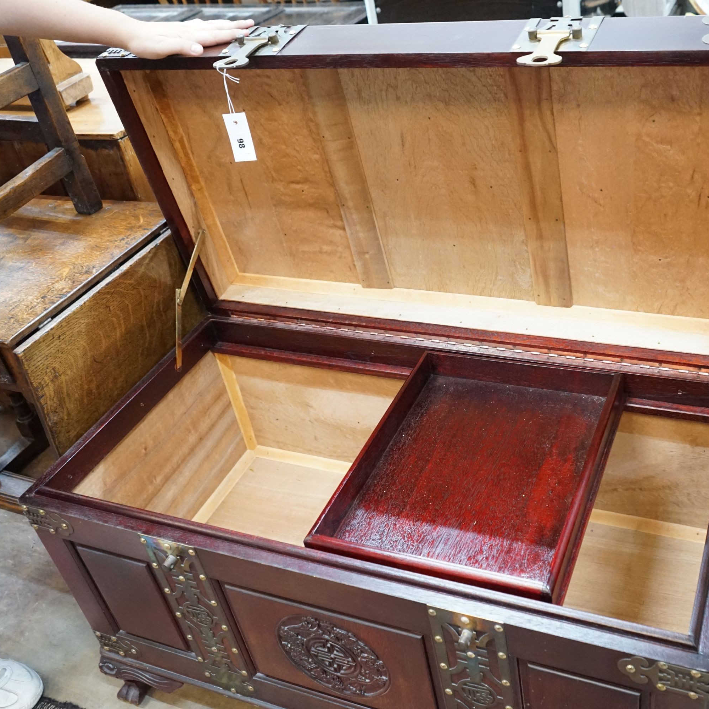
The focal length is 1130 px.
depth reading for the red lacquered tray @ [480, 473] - 5 feet
